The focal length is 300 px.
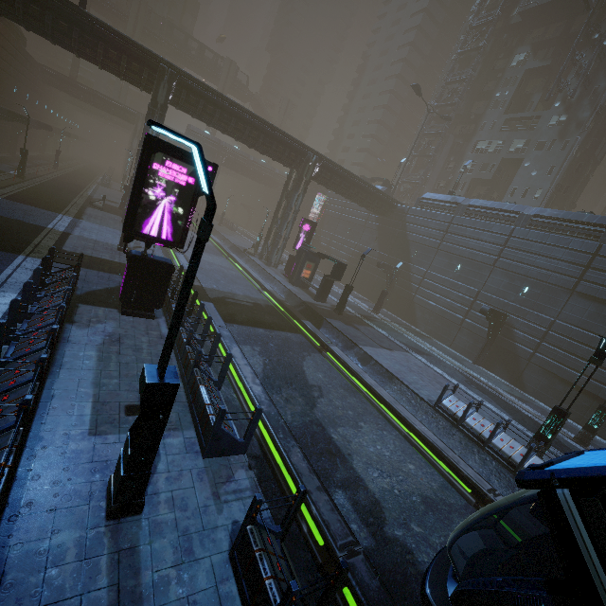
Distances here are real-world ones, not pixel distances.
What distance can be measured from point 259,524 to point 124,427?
3.60 metres

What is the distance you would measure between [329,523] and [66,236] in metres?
18.7

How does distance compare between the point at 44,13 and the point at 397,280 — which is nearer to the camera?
the point at 44,13

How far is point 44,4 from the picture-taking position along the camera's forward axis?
706 inches

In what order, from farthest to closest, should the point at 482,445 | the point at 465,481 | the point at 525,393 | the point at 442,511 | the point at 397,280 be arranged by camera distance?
the point at 397,280 → the point at 525,393 → the point at 482,445 → the point at 465,481 → the point at 442,511

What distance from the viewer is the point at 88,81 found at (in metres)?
64.7

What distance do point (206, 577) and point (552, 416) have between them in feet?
46.5

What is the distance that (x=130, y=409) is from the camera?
6.94 m

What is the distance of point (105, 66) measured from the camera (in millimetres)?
21078

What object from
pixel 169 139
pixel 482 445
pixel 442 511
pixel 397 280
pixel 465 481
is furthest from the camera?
pixel 169 139

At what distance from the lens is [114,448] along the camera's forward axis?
589 centimetres

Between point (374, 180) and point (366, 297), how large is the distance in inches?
784

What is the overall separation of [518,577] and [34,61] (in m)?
61.6

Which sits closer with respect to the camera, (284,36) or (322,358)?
(322,358)

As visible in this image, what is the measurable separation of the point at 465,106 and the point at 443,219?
2853 cm

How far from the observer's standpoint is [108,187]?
42188 mm

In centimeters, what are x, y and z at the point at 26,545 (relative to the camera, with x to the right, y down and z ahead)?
(-372, 326, 407)

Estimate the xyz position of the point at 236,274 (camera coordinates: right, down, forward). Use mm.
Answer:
(-6258, -2707, 28406)

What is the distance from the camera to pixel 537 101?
41.2 m

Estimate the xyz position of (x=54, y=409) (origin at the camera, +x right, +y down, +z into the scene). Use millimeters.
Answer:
(-5072, 2174, 6184)

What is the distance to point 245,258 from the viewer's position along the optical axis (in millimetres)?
34125

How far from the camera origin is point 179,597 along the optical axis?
13.7 ft

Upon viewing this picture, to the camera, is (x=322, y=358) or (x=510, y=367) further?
(x=510, y=367)
